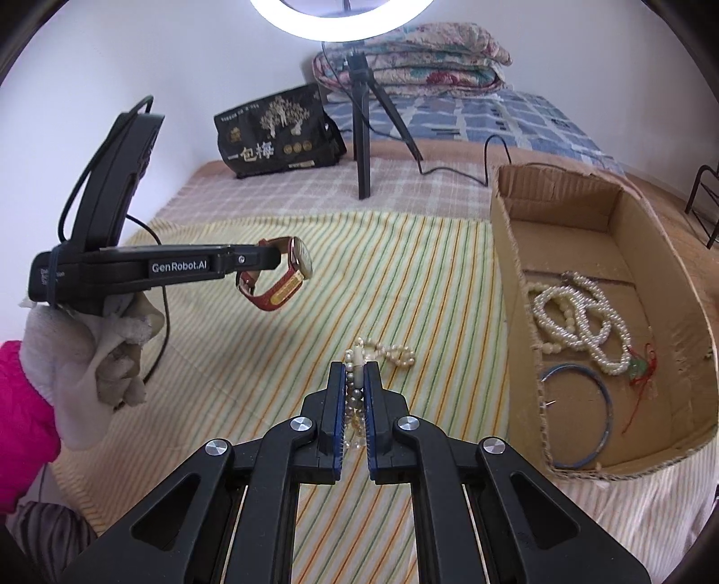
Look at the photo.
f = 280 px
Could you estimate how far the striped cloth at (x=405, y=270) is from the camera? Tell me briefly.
The depth of the striped cloth at (x=405, y=270) is 23.2cm.
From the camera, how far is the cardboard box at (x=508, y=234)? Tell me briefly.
The estimated depth of the cardboard box at (x=508, y=234) from the camera is 15.3cm.
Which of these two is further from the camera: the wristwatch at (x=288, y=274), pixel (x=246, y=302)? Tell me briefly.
Of the wristwatch at (x=288, y=274) and pixel (x=246, y=302), the one farther from the camera is pixel (x=246, y=302).
